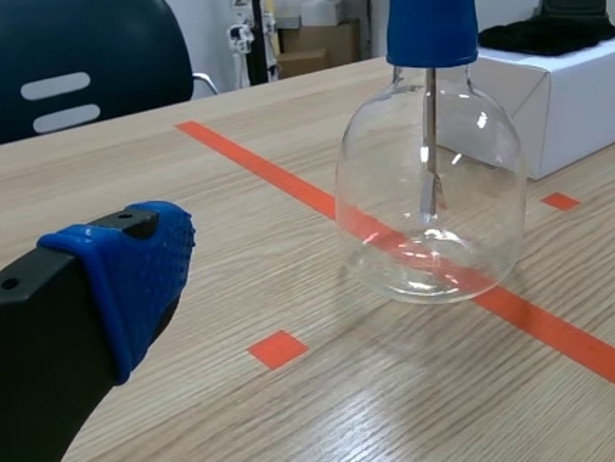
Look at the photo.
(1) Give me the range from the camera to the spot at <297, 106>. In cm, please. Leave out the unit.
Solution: 58.1
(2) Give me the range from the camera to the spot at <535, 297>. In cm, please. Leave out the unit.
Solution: 27.9
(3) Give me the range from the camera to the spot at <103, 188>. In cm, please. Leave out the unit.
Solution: 44.2
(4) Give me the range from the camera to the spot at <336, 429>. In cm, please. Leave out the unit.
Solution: 22.1
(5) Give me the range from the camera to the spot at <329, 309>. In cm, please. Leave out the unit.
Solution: 28.9
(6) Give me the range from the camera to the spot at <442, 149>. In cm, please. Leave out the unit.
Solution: 23.8
